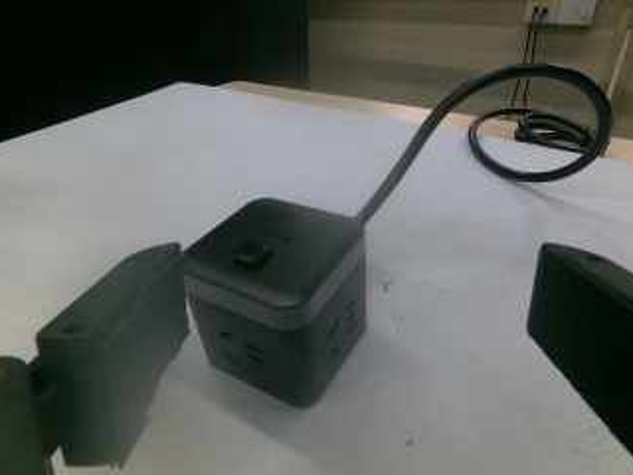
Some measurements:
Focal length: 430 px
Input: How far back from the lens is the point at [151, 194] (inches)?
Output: 13.1 inches
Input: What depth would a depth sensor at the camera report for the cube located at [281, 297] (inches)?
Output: 5.6 inches
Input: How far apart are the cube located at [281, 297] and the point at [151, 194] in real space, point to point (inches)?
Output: 9.0 inches
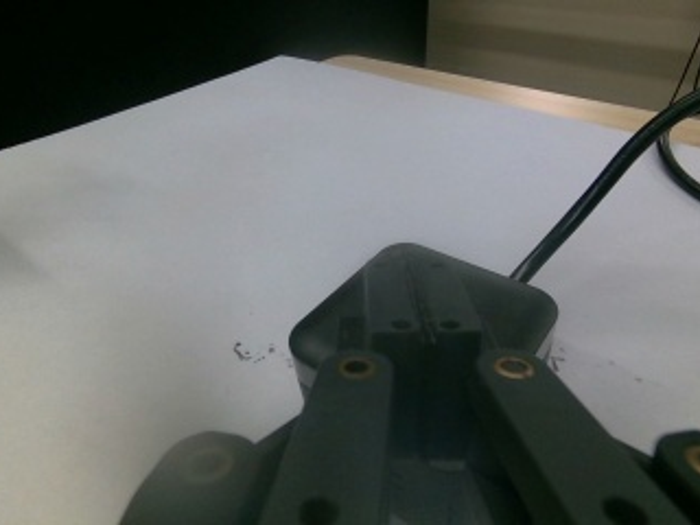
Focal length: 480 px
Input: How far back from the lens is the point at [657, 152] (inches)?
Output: 11.8 inches
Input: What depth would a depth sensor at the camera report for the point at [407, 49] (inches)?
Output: 48.0 inches
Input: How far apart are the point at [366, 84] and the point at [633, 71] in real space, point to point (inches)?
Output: 42.1 inches
